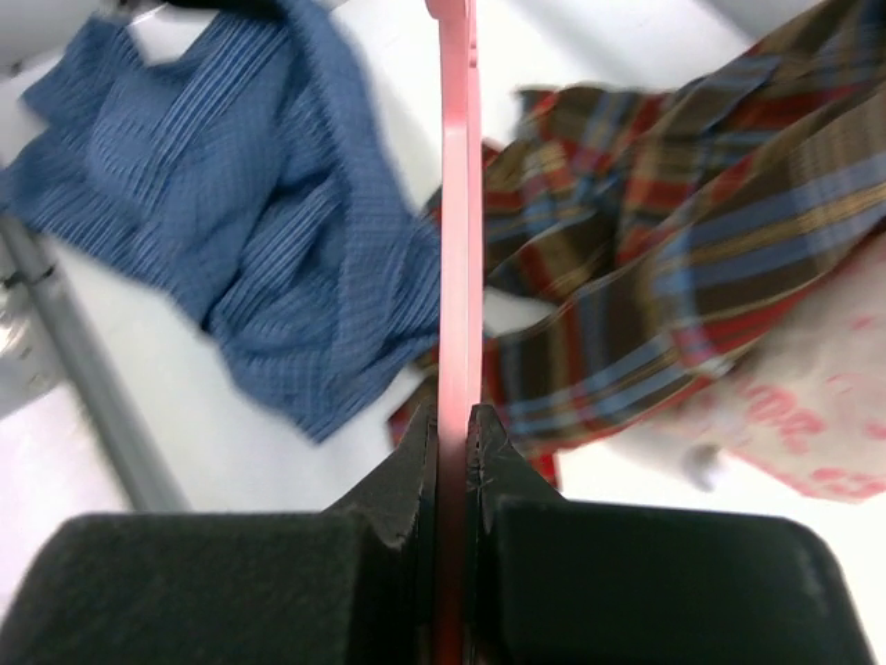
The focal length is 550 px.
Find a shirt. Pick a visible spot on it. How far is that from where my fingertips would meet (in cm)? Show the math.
Where the fingertips would meet: at (442, 422), depth ≈ 14.9 cm
Shirt: at (234, 180), depth ≈ 36.5 cm
Forward = object depth - fingertip depth = 36.5 - 14.9 = 21.6 cm
Right of the fingertips ≈ -14.3 cm
Down from the fingertips ≈ -12.8 cm
Distance = sqrt(forward^2 + right^2 + down^2) = sqrt(21.6^2 + (-14.3)^2 + (-12.8)^2) = 28.9 cm
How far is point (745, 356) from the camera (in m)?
0.24
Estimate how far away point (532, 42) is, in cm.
56.5
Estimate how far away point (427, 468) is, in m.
0.10
